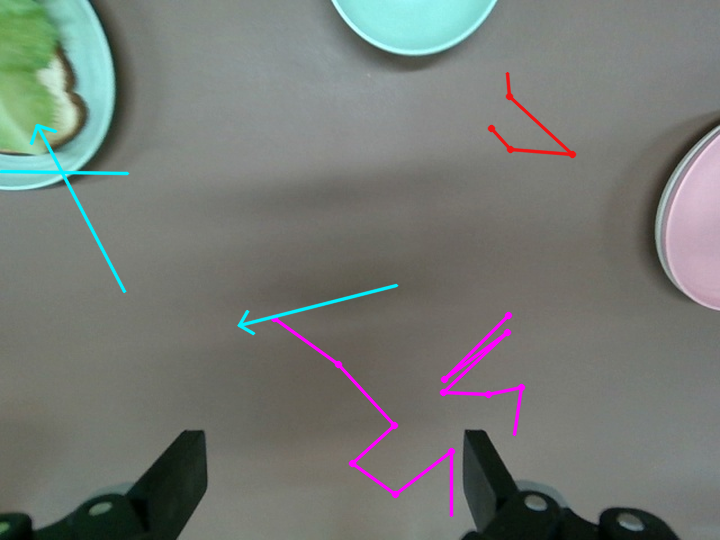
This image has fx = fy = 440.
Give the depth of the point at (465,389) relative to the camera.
roughly 19.1 in
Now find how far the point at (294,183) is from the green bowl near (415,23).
roughly 6.6 in
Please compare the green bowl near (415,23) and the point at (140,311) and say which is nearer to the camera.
the green bowl near (415,23)
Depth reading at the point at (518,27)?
roughly 14.3 in
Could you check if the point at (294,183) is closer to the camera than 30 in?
yes
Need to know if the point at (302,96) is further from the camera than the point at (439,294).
no
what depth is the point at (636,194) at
roughly 16.4 in
